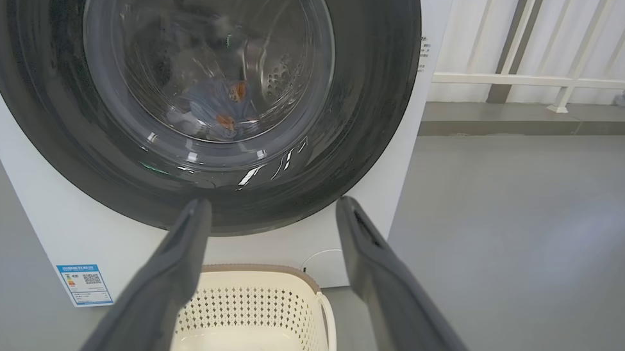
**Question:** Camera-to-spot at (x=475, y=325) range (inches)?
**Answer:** 23 inches.

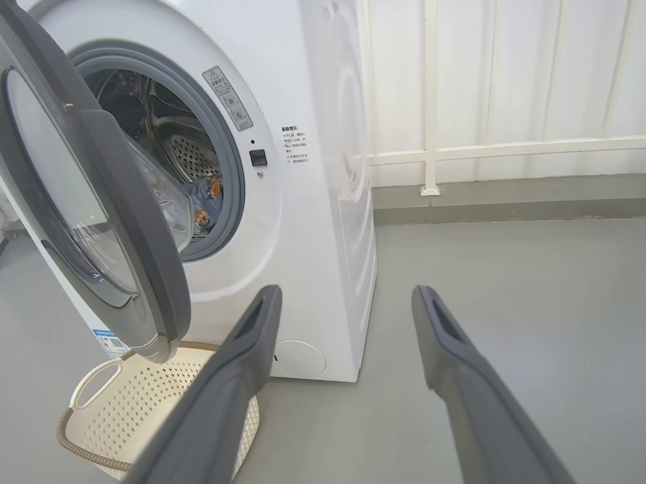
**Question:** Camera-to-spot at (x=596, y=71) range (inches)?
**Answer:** 35 inches.

